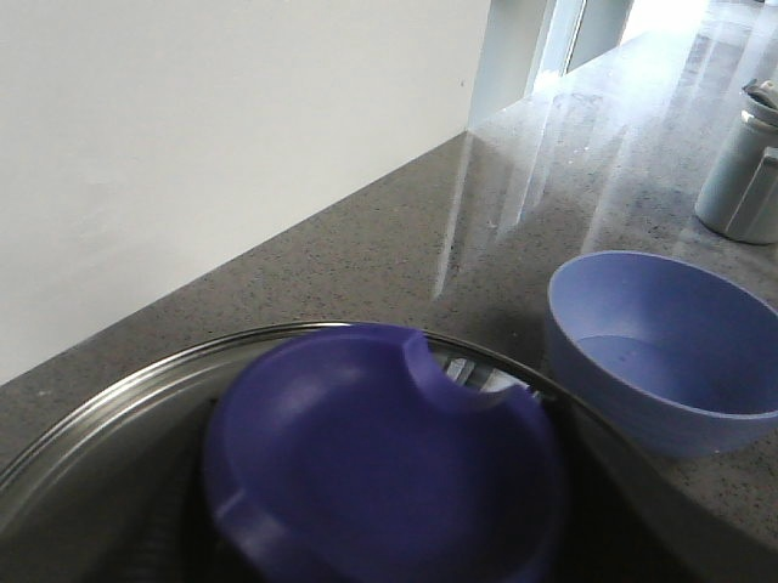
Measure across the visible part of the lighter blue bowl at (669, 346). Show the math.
True size ≈ 12.9 cm
Edge pixels: (661, 256), (661, 452)
Apparent size = 452 - 256 = 196 px
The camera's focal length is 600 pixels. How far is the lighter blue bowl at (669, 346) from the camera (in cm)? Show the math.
Depth = focal length · true size / apparent size = 600 · 12.9 / 196 = 39.5 cm
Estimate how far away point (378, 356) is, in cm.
10.6
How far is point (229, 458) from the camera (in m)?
0.086
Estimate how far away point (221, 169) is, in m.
0.411
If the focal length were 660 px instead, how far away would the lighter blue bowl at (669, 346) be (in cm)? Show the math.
Depth = focal length · true size / apparent size = 660 · 12.9 / 196 = 43.4 cm
